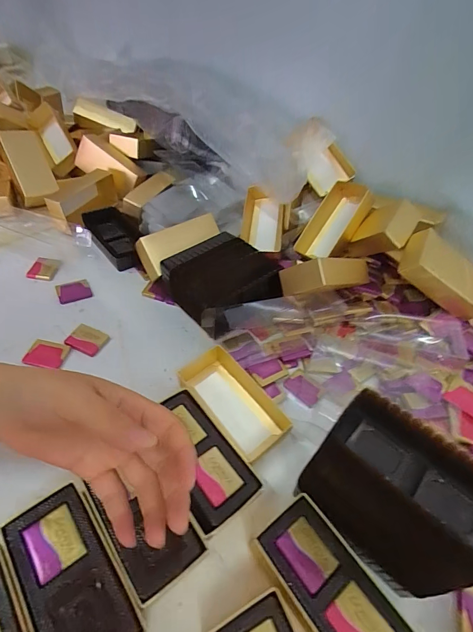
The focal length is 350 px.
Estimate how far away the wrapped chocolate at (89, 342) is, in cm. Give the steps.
Opposite edges: (71, 333), (103, 347)
Real size ≈ 4.1 cm
Size in pixels = √((103 − 71)² + (347 − 333)²) = 35 px
Depth = focal length × real size ÷ size in pixels = 350 × 4.1 ÷ 35 = 41.0 cm
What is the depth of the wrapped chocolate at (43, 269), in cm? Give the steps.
Opposite edges: (26, 277), (61, 262)
Real size ≈ 5.2 cm
Size in pixels = √((61 − 26)² + (277 − 262)²) = 38 px
Depth = focal length × real size ÷ size in pixels = 350 × 5.2 ÷ 38 = 47.9 cm
